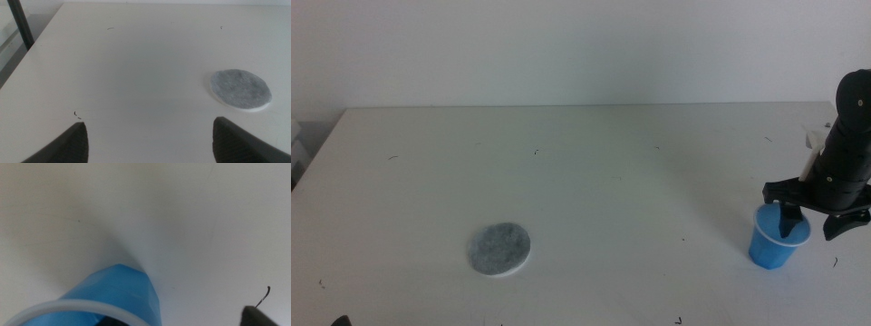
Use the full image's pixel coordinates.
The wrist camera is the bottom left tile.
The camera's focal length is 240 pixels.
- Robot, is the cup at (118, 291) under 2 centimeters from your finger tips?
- no
